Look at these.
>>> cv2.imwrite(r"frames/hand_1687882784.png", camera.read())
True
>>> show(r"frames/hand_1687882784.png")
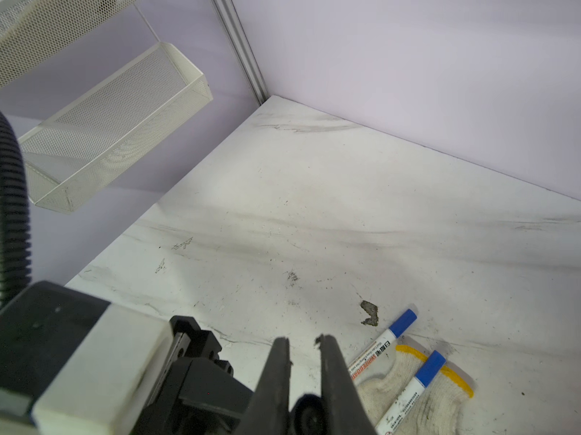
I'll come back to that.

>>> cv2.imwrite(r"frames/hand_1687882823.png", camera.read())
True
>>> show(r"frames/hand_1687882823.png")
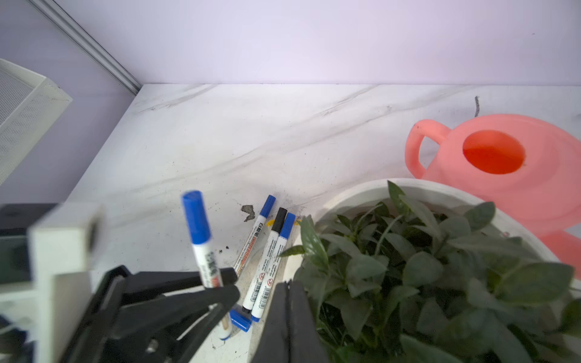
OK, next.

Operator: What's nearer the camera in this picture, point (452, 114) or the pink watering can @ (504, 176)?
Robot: the pink watering can @ (504, 176)
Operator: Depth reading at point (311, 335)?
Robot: 6.3 centimeters
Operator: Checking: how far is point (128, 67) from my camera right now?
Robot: 59.7 centimeters
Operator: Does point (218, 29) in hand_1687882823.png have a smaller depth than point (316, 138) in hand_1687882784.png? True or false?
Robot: true
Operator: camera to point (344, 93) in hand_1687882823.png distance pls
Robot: 38.3 centimeters
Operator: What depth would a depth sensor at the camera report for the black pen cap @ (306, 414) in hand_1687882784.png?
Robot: 7.0 centimeters
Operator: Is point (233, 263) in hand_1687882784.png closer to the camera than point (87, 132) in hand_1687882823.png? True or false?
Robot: true
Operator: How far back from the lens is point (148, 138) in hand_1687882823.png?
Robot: 51.7 centimeters
